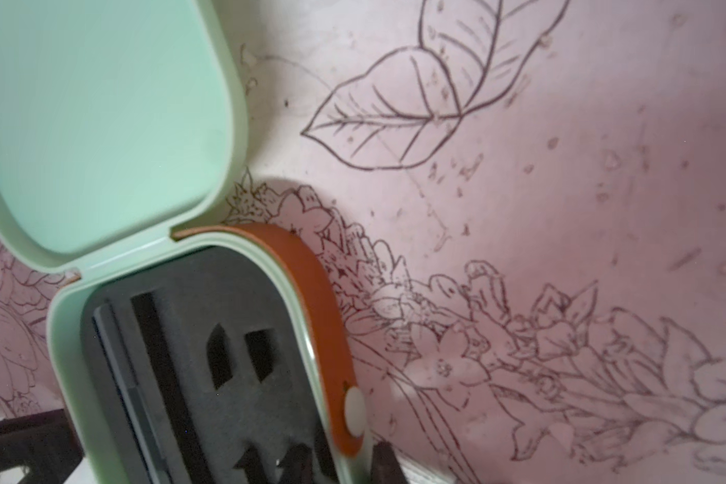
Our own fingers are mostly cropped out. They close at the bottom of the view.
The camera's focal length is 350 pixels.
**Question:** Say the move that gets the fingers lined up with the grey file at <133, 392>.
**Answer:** 2.8 inches to the left and 0.0 inches up, then it's aligned.

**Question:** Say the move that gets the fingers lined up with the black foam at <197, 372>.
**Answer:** 1.8 inches to the left and 0.5 inches up, then it's aligned.

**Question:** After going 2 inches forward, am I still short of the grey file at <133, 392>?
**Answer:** No.

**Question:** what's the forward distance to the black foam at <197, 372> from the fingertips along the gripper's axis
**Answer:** 0.8 inches ahead.

